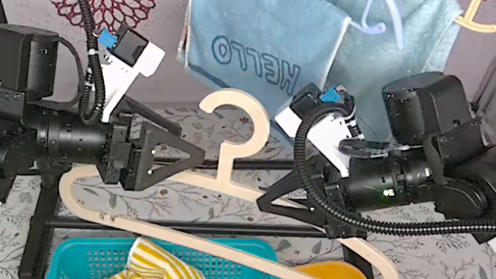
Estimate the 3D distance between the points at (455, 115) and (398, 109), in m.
0.05
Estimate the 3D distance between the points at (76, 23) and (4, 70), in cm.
65.9
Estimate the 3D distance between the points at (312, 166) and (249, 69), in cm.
28.5
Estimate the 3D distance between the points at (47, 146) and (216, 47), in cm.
39.4
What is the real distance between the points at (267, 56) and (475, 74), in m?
0.67
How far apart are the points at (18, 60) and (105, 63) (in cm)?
8.9
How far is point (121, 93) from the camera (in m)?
0.55
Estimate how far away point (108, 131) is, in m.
0.54
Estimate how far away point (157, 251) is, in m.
0.84
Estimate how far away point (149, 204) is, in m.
1.08
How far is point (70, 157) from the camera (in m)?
0.55
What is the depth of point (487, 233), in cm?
47.6
